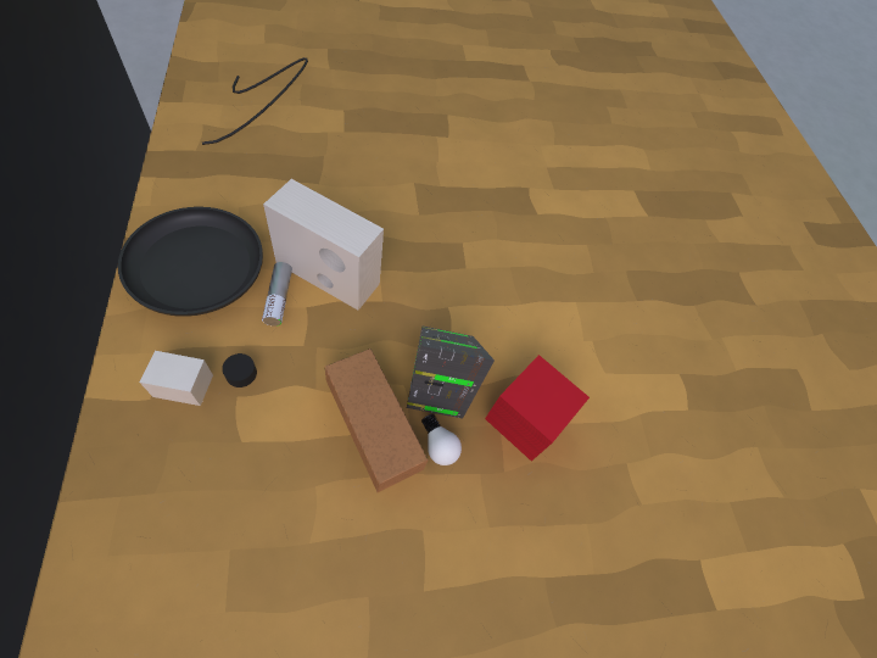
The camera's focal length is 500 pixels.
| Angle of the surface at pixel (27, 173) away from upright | 0 deg |
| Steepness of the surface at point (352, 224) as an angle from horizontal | 0 deg |
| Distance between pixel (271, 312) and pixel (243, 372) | 6.4 centimeters |
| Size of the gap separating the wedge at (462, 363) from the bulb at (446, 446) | 0.7 centimeters |
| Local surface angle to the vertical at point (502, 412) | 0 deg |
